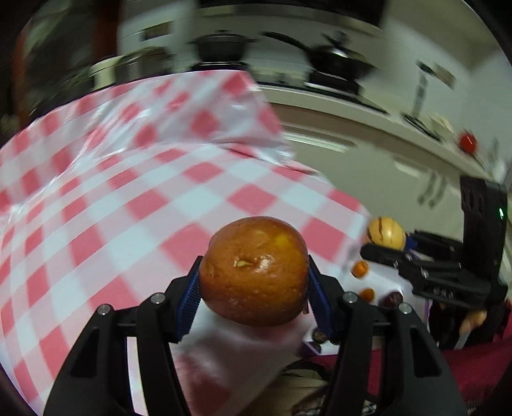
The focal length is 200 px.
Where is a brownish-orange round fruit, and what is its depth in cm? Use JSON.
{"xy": [254, 270], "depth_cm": 8.2}
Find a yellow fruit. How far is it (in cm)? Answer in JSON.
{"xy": [386, 234], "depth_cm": 15.6}
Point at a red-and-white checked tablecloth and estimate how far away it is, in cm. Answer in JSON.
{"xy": [144, 205], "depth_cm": 25.9}
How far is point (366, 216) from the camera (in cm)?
28.2
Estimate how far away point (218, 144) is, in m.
0.406
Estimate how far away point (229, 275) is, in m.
0.084
